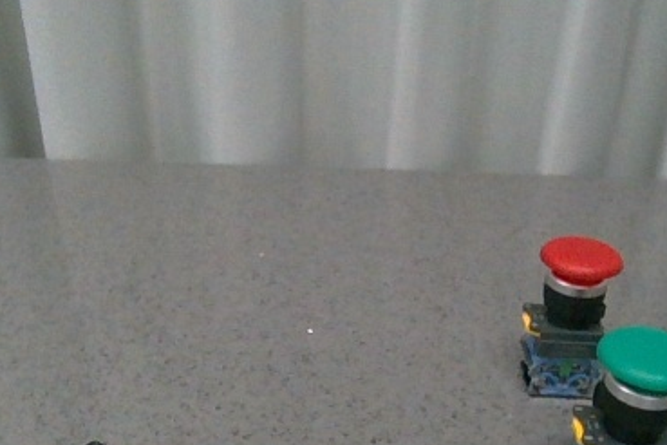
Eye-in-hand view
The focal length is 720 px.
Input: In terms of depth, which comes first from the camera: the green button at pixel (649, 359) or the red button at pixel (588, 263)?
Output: The green button
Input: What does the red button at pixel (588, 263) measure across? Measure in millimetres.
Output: Around 35 millimetres
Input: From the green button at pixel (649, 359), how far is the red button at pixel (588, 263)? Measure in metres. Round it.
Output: Around 0.08 metres
